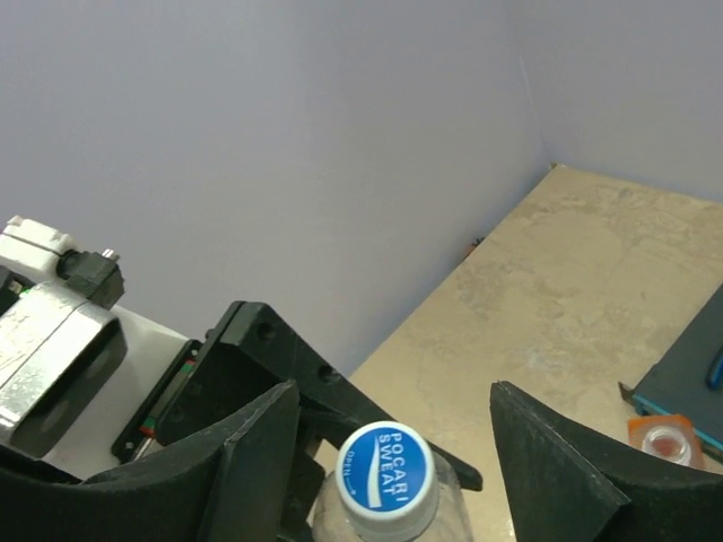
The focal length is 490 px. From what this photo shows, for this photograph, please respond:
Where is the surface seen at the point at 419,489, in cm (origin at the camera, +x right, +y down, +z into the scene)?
(1.7, 6.2, 13.8)

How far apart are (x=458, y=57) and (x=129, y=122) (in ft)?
1.458

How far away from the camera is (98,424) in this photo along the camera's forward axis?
178 mm

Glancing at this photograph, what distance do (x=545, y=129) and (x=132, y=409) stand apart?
32.41 inches

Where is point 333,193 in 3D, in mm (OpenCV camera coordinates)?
(-36, -106, 677)

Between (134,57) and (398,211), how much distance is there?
386mm

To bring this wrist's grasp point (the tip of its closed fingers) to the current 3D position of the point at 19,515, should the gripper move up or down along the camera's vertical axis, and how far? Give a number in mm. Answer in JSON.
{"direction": "up", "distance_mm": 17}

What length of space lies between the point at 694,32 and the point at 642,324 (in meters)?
0.349

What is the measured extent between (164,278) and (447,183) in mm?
434

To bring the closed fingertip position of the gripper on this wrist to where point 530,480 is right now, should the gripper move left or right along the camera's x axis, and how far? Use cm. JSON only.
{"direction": "right", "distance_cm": 2.5}

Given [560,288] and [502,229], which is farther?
[502,229]

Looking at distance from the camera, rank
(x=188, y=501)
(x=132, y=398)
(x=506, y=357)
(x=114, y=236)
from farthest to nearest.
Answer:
(x=506, y=357) > (x=114, y=236) > (x=132, y=398) > (x=188, y=501)

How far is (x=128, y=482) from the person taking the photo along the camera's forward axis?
0.220 ft

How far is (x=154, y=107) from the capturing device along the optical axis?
53.6 centimetres

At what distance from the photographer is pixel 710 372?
463 millimetres

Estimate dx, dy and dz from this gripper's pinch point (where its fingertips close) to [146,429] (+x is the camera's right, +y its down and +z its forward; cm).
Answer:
(-8.8, 2.0, 3.9)

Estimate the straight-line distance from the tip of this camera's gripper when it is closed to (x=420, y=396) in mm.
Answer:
563

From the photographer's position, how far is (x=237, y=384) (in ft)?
0.668

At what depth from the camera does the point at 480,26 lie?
70.2cm

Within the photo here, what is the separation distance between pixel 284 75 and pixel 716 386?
0.581m

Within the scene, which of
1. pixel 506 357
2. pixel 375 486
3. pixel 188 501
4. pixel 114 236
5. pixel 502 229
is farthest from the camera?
pixel 502 229

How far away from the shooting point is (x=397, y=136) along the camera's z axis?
695mm

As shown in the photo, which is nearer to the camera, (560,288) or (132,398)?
(132,398)

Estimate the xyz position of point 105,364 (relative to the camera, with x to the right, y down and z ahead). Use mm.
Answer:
(-84, 31, 167)

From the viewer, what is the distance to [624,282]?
64.2 centimetres

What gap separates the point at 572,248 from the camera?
0.724 metres

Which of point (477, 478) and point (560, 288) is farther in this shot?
point (560, 288)
